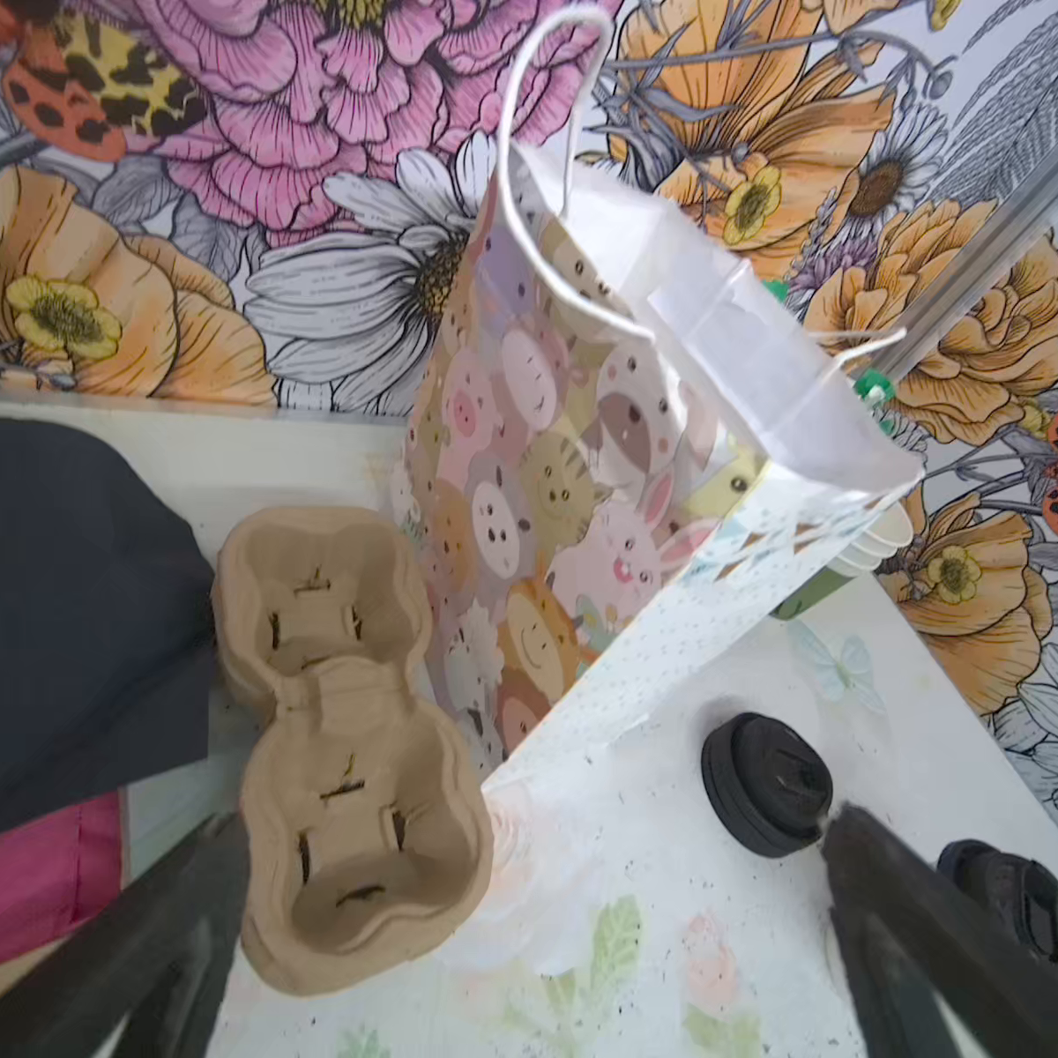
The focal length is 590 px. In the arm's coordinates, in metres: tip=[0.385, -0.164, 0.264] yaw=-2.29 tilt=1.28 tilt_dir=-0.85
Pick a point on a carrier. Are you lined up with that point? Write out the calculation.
Carrier: pixel (347, 760)
Going straight down, the gripper lands at: (300, 1047)
Gap right in the image ≈ -0.010 m, ignoring height (the point only appears right of the landing spot because of the viewpoint)
Gap up in the image ≈ 0.096 m
Image right, in the arm's axes = (cos(yaw), sin(yaw)) = (cos(-2.29), sin(-2.29)) = (-0.659, -0.752)
Image up, in the arm's axes = (-sin(yaw), cos(yaw)) = (0.752, -0.659)
Move = gap right * image right + gap up * image up = -0.010 * (-0.659, -0.752) + 0.096 * (0.752, -0.659) = (0.079, -0.056) m
Target = tip + move = (0.385, -0.164) + (0.079, -0.056) = (0.464, -0.220) m
Length of the move = sqrt(0.079^2 + (-0.056)^2) = 0.097 m
Lined up (within 0.02 m)? 0.097 >= 0.02, so no
